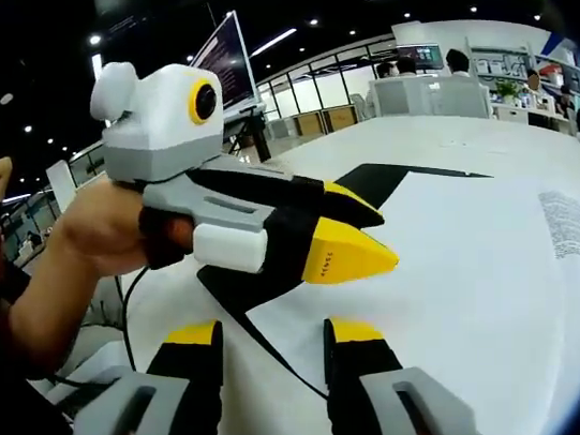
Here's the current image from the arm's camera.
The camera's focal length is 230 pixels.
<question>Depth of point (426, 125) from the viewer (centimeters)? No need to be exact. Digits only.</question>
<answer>61</answer>
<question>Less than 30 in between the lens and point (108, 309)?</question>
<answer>Yes</answer>
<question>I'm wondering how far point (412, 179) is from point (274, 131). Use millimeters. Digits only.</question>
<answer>6154</answer>
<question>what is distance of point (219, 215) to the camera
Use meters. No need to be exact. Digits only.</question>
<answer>0.09</answer>
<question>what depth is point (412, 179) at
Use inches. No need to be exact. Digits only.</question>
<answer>11</answer>
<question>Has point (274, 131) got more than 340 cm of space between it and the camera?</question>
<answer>Yes</answer>
